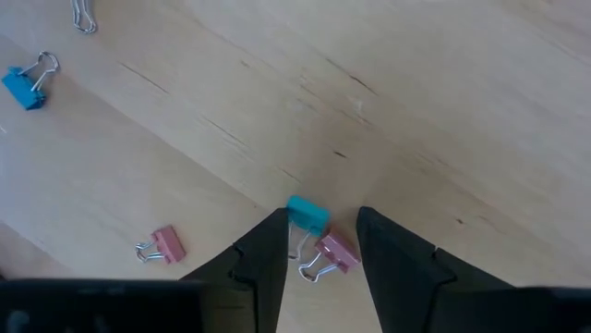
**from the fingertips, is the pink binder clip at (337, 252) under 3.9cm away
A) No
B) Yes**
B) Yes

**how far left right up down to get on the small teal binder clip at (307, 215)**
Left: 1cm, then up: 1cm.

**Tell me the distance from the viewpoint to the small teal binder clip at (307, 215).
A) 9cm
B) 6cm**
A) 9cm

